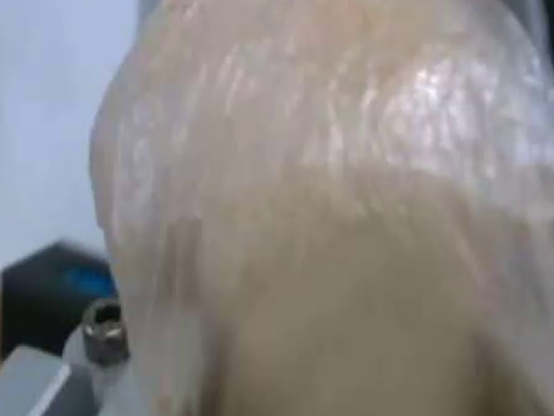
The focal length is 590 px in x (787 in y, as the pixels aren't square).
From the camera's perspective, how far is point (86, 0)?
0.788 m

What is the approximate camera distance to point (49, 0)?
0.807m

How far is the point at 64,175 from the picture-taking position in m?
0.836

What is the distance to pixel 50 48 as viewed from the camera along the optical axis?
81.6 cm

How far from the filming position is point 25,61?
32.78 inches

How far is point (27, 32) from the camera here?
82.5 cm

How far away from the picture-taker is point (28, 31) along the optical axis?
0.825m

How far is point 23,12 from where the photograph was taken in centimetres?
82.3

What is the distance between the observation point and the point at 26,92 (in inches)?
33.03
